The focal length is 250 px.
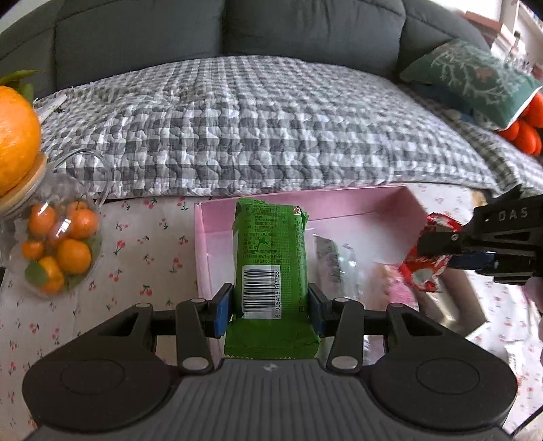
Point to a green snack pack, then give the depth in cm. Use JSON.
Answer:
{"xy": [269, 250], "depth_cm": 13.2}

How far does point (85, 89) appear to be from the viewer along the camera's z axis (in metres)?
0.437

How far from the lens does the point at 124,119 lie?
278 mm

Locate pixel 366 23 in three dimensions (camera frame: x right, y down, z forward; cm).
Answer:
(29.4, -62.5, 52.6)

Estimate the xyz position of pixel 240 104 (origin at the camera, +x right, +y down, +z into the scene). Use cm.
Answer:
(-3.9, -16.9, 30.9)

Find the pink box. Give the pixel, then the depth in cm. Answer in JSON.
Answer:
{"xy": [217, 216], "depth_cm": 24.6}

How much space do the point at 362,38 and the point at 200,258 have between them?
0.767 metres

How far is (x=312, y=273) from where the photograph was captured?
238 mm

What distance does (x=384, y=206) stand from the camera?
0.290 meters

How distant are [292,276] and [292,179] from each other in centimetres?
18.0

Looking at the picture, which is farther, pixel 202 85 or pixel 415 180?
pixel 202 85

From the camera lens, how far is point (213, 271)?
0.231 meters

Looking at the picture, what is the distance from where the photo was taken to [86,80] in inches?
19.47

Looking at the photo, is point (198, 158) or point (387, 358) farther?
point (198, 158)

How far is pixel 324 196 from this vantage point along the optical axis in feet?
0.846

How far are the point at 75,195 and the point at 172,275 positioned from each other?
14.0 centimetres

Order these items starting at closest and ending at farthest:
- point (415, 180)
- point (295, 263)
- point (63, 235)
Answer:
point (295, 263) < point (63, 235) < point (415, 180)

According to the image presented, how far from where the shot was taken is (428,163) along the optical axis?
0.328 metres

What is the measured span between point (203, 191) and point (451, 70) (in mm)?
730
